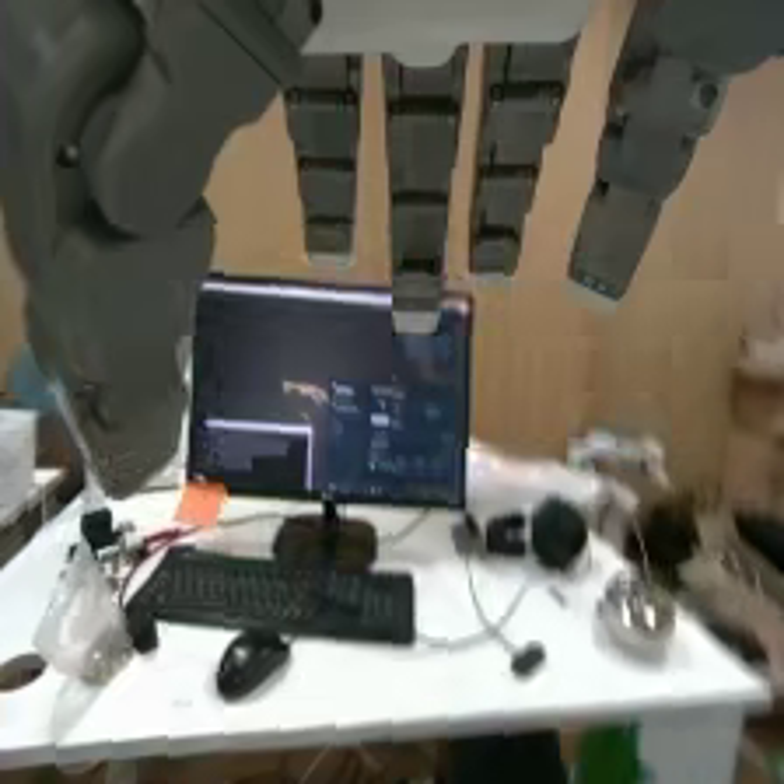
Depth of the monitor at (302, 390) from the viewer? Roughly is fine.
Answer: 94 cm
Give me the longest visible dimension of the monitor at (302, 390). Roughly is fine.
Answer: 54 cm
